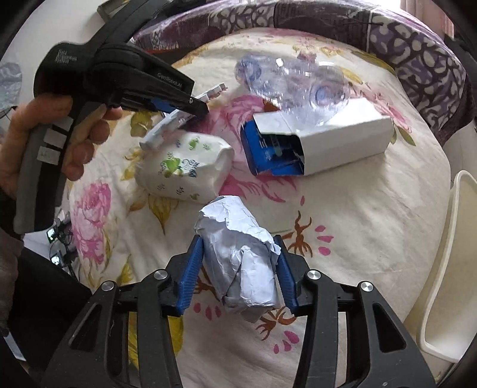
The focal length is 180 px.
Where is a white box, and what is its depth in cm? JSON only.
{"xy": [337, 143], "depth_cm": 13.0}
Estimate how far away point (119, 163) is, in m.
0.251
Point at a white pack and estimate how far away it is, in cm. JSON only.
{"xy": [185, 167], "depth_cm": 15.5}
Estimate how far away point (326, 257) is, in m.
0.128
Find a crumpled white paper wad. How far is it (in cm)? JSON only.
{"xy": [238, 257], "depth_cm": 9.5}
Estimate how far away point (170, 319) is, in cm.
13.6
